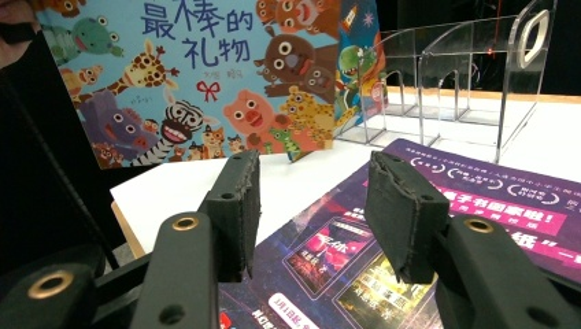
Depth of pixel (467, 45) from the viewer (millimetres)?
387 mm
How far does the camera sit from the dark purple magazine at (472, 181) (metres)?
0.233 m
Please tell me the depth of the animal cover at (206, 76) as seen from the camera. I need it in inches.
12.3 in
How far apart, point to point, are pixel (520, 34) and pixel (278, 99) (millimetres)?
227 mm
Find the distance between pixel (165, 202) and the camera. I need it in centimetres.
42.2 cm
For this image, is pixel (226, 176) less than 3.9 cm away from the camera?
No
